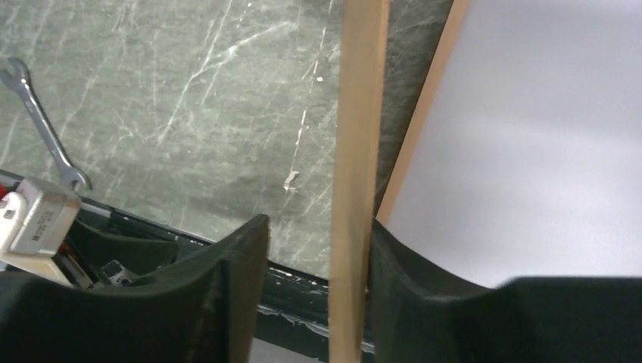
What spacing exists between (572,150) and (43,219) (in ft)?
1.60

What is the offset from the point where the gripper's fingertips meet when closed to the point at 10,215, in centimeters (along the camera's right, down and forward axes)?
(-18.5, 0.3, 4.7)

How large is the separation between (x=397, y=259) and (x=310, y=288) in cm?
39.2

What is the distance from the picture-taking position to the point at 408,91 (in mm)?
390

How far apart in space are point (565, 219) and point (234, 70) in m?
0.45

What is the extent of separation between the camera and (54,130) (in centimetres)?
49.3

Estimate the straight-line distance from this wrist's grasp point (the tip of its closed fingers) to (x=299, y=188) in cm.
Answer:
28.9

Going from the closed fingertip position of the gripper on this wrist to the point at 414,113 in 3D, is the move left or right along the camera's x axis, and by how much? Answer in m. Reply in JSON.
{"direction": "right", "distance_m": 0.109}

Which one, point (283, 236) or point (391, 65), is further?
point (283, 236)

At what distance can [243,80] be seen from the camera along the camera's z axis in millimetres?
425

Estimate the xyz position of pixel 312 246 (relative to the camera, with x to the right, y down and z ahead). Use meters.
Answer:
(-0.020, 0.090, 0.448)

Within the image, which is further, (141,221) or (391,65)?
(141,221)

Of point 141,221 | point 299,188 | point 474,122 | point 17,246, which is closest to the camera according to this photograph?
point 17,246

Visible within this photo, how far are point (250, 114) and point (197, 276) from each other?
37.7 centimetres

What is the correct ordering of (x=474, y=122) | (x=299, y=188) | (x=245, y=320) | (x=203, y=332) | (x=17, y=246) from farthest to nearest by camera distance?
(x=299, y=188) > (x=474, y=122) > (x=17, y=246) > (x=245, y=320) > (x=203, y=332)

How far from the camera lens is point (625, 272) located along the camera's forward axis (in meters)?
0.38

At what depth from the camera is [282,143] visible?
1.411ft

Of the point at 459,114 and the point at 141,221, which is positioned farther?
the point at 141,221

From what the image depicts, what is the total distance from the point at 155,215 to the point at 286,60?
299 mm

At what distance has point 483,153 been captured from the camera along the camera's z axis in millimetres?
386

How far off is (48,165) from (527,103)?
67.9 centimetres

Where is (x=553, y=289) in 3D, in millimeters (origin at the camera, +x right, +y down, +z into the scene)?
(23, 11, 33)

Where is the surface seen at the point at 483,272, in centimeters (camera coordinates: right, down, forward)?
(19.7, 11.7, 41.1)

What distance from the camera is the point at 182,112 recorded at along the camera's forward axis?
0.45 meters

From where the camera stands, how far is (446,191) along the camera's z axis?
402mm

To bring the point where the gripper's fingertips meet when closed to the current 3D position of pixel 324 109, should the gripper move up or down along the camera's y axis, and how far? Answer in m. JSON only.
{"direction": "up", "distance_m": 0.107}

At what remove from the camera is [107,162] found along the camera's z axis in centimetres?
48.6
